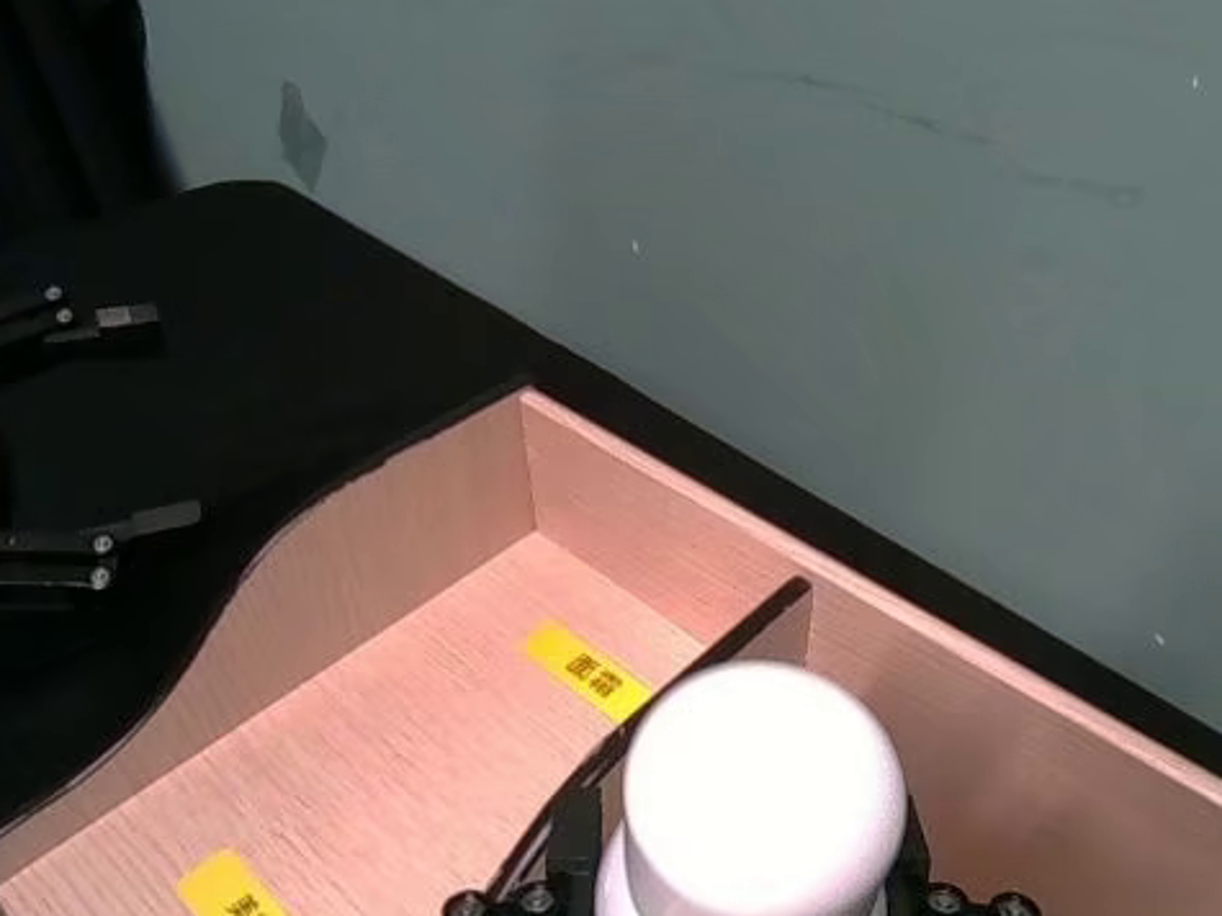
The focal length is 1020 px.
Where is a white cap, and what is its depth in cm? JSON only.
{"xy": [762, 778], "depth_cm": 12.2}
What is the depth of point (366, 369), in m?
0.558
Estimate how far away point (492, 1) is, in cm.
48.4
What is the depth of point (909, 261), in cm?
38.5
